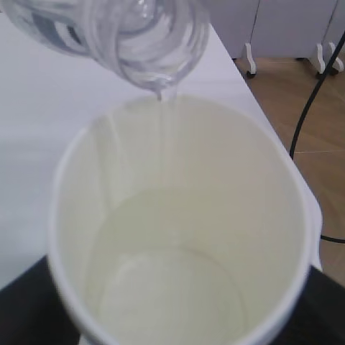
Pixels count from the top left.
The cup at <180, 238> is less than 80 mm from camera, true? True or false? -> false
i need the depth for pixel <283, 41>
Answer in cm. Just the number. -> 169.4
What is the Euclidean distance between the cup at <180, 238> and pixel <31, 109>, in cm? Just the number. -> 23.2
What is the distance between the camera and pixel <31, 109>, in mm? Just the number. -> 323
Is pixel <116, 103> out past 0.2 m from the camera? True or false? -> true
